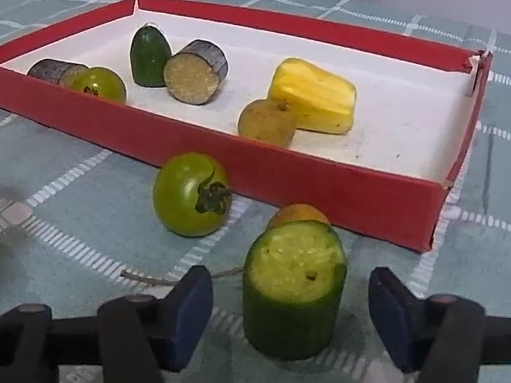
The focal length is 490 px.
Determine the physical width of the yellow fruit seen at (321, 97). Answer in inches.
1.4 inches
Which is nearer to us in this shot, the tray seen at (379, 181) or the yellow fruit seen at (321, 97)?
The tray
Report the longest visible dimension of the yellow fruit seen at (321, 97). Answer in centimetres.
5.0 centimetres
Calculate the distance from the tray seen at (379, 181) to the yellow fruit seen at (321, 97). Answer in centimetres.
8.7 centimetres
